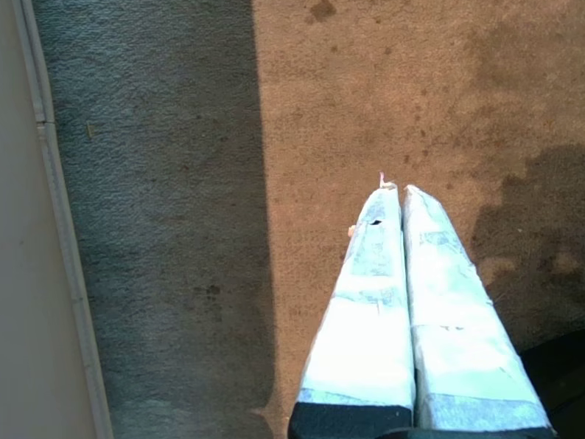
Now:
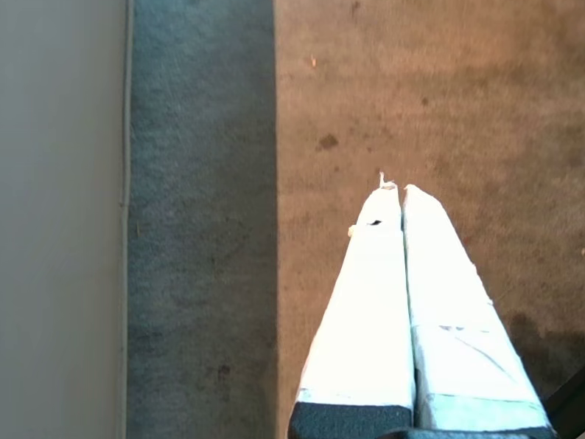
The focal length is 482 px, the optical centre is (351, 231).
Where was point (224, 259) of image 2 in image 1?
[200, 167]
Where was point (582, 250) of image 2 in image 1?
out of view
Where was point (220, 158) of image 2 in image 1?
[181, 36]
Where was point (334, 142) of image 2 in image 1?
[331, 11]
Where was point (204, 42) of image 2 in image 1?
out of view
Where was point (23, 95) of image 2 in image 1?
out of view
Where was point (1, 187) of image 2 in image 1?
out of view
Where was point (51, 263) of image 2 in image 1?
out of view
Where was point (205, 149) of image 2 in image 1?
[160, 22]
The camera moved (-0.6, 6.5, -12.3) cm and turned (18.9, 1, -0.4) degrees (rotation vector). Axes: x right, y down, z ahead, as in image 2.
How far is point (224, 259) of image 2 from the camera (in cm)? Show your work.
In image 1: (200, 167)
Lens distortion: small
Without the rotation = (200, 167) rotated by (-18.9, -1, 0.4) degrees = (189, 327)
Disparity in y = 327 - 259 = 68 px
Pixels from centre = 327 - 231 = 96 px
Depth = (focal length * move down - pixels from centre * move ahead) / disparity = (482 * 6.5 - 96 * (-12.3)) / 68 = (3133 - (-1180.8)) / 68 = 4313.8 / 68 = 63.4 cm
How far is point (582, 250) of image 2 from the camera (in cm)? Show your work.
In image 1: out of view, so can't triangulate
Estimated depth ~ 63.2 cm
